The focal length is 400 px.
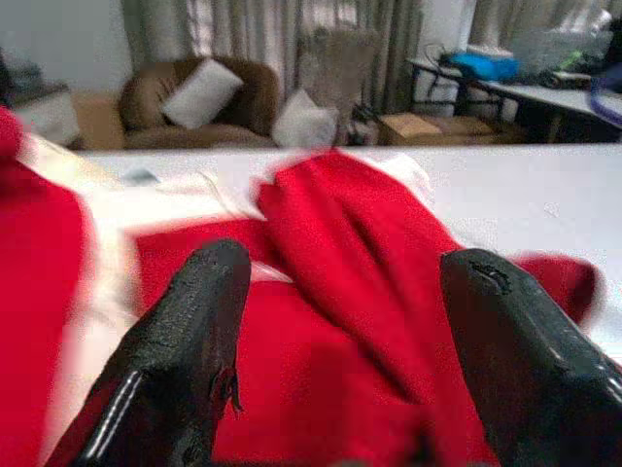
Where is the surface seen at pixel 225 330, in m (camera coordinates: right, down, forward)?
(-0.017, 0.019, 0.080)

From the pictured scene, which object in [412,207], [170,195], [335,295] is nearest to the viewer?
[335,295]

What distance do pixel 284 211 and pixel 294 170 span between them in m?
0.068

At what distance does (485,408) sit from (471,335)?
0.014 m

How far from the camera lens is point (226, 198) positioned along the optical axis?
1.416 feet

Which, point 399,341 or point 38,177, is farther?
point 38,177

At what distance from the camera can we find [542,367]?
0.060m

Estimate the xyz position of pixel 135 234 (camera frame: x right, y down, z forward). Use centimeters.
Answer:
(-9.3, 0.0, 20.8)

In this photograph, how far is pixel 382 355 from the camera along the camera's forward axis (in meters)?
0.164

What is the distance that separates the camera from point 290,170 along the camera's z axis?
12.27 inches

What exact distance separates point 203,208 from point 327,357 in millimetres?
271

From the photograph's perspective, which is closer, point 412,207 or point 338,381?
point 338,381

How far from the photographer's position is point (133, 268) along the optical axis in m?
0.197

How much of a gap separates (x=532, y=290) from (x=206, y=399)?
6.2cm

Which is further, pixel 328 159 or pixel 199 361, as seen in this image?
pixel 328 159

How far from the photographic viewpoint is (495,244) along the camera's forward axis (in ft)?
1.369

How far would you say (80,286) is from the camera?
23.5 cm

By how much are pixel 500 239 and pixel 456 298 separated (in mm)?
377

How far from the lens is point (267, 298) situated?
7.50 inches

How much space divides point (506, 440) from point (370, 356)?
0.326 ft

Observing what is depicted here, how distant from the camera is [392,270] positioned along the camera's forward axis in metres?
0.203

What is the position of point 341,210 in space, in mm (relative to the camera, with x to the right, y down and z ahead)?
(18, -15, 250)

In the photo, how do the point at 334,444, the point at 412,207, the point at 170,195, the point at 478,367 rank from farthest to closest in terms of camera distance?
1. the point at 170,195
2. the point at 412,207
3. the point at 334,444
4. the point at 478,367
